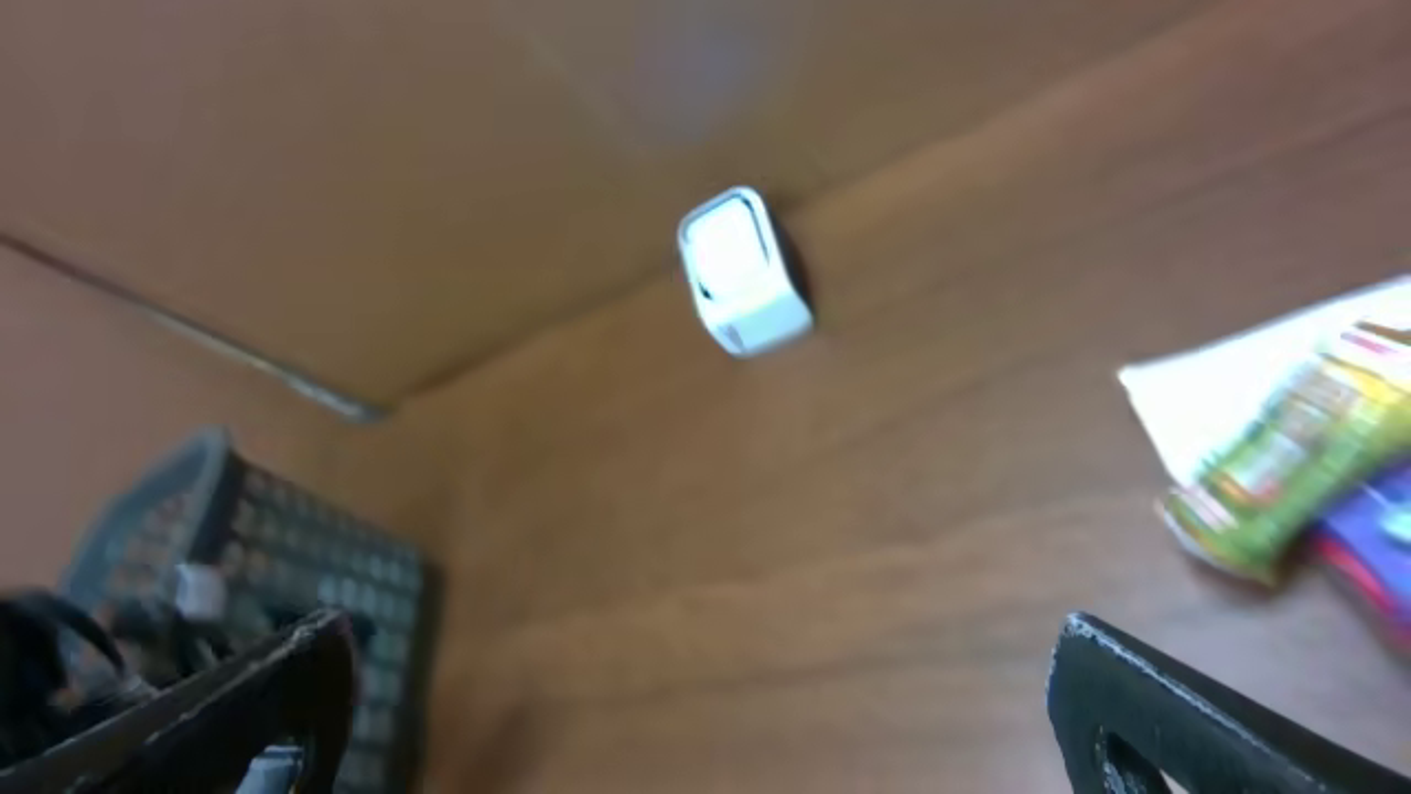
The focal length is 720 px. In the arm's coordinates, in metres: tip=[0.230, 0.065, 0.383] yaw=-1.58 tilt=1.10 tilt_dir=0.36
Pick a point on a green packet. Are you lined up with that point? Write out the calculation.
Green packet: pixel (1290, 453)
Spot straight below the gripper: below the picture
Error right in the picture ≈ 0.115 m
Error up in the picture ≈ 0.141 m
Picture right, in the arm's axes = (cos(yaw), sin(yaw)) = (cos(-1.58), sin(-1.58)) = (-0.009, -1.000)
Picture up, in the arm's axes = (-sin(yaw), cos(yaw)) = (1.000, -0.009)
Move = error right · picture right + error up · picture up = 0.115 · (-0.009, -1.000) + 0.141 · (1.000, -0.009) = (0.140, -0.116) m
New position = tip + move = (0.230, 0.065) + (0.140, -0.116) = (0.370, -0.051) m
Distance to move = √(0.140² + (-0.116)²) = 0.182 m
Lined up (within 0.02 m)? 0.182 ≥ 0.02, so no
